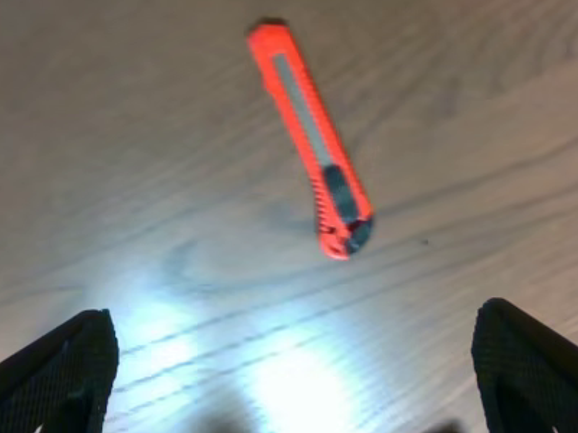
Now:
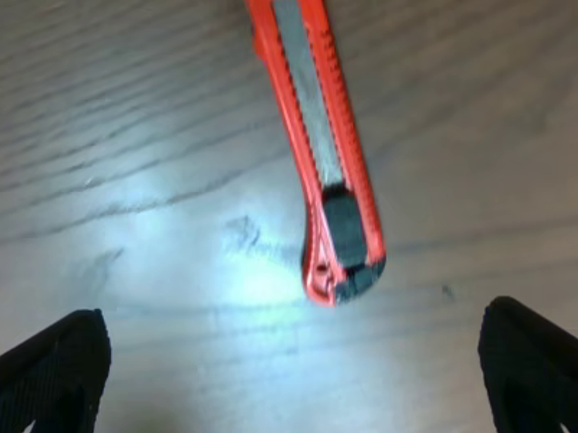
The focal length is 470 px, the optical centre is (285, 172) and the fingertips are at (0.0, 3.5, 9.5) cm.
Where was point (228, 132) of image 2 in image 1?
[257, 142]
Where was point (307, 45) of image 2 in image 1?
[295, 79]
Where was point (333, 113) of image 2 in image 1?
[317, 117]
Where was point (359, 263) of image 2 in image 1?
[355, 220]
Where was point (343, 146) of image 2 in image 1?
[329, 139]
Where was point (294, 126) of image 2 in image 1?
[296, 128]
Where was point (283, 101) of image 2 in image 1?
[286, 114]
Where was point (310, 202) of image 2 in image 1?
[315, 180]
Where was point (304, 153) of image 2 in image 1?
[305, 146]
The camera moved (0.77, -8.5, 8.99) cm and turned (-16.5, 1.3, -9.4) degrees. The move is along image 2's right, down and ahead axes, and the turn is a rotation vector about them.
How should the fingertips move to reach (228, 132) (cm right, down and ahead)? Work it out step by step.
In image 1: (257, 142)
Lens distortion: small
Corrected for the turn = (257, 142) rotated by (16.5, -1.3, 9.4) degrees = (261, -6)
Disparity in y = -6 - 132 = -138 px
Pixels from centre = -6 - 172 = -178 px
Depth = (focal length × move down - pixels from centre × move ahead) / disparity = (470 × (-8.5) - (-178) × 8.99) / (-138) = (-3995 - (-1600.22)) / (-138) = -2394.78 / (-138) = 17.4 cm
Right of the camera = (x - centre x) × depth / focal length = (228 - 285) × 17.4 / 470 = -2.1 cm
Down from the camera = (y - centre y) × depth / focal length = (132 - 172) × 17.4 / 470 = -1.5 cm
From the fingertips = (right, down, depth) - fingertips = (-2.1, -1.5, 17.4) - (0.0, 3.5, 9.5) = (-2.1, -5.0, 7.9) cm
Would closing now pinch that exact spot? no
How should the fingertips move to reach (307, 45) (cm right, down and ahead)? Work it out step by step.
In image 1: (295, 79)
Lens distortion: small
Corrected for the turn = (295, 79) rotated by (16.5, -1.3, 9.4) degrees = (313, -71)
Disparity in y = -71 - 45 = -116 px
Pixels from centre = -71 - 172 = -243 px
Depth = (focal length × move down - pixels from centre × move ahead) / disparity = (470 × (-8.5) - (-243) × 8.99) / (-116) = (-3995 - (-2184.57)) / (-116) = -1810.43 / (-116) = 15.6 cm
Right of the camera = (x - centre x) × depth / focal length = (307 - 285) × 15.6 / 470 = 0.7 cm
Down from the camera = (y - centre y) × depth / focal length = (45 - 172) × 15.6 / 470 = -4.2 cm
From the fingertips = (right, down, depth) - fingertips = (0.7, -4.2, 15.6) - (0.0, 3.5, 9.5) = (0.7, -7.7, 6.1) cm
Would closing now pinch that exact spot? no
